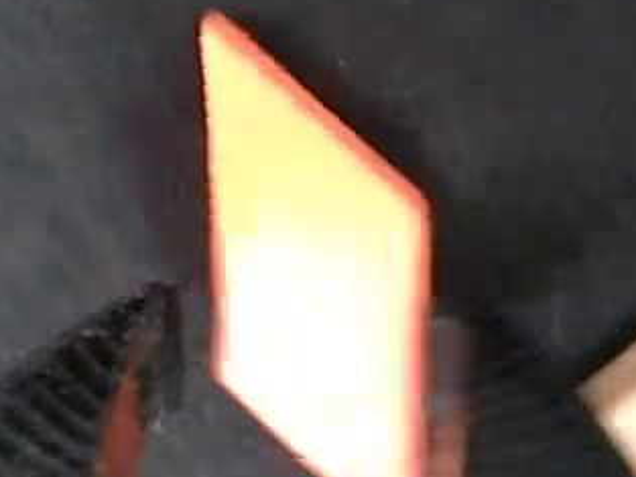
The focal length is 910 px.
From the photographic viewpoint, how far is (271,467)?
14.1cm

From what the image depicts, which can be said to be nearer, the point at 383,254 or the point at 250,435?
the point at 383,254

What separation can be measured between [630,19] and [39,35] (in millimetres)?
73

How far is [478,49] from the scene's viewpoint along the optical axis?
0.367ft

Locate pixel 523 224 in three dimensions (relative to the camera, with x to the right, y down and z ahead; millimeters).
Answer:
(27, -2, 121)

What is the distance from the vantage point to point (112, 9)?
0.11 metres

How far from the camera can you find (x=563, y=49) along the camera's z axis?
4.38 inches

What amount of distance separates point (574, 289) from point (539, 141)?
22 millimetres

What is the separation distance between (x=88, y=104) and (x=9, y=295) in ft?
0.11

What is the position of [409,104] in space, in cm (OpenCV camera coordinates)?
(1.2, -1.7, 11.6)

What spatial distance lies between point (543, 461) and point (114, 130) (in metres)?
0.07

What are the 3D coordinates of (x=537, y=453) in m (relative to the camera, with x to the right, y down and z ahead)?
(0.022, 0.022, 0.096)

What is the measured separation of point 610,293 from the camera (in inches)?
4.89

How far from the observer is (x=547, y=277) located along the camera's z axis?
0.12m

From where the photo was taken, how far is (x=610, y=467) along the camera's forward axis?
0.09 metres

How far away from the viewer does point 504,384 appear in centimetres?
10.6

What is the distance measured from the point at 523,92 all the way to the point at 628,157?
1.6cm

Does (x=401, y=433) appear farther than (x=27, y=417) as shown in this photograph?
Yes

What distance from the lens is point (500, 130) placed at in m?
0.12

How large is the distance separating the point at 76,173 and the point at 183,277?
0.02m
